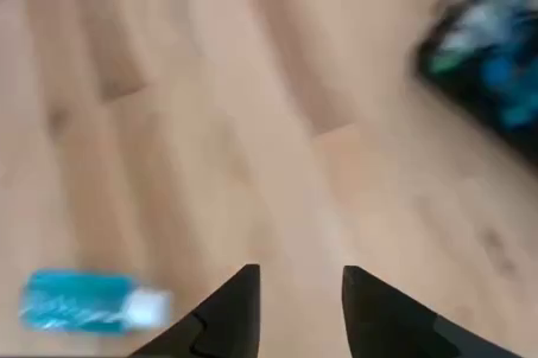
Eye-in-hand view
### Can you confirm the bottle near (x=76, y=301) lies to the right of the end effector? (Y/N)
N.

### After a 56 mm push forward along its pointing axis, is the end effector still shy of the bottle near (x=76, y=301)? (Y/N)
Y.

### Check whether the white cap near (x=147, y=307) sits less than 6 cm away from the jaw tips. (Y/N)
N.

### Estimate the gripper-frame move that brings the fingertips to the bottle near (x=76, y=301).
Left by 126 mm, then down by 76 mm, then forward by 104 mm.

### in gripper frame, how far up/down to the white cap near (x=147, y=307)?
Down by 76 mm.

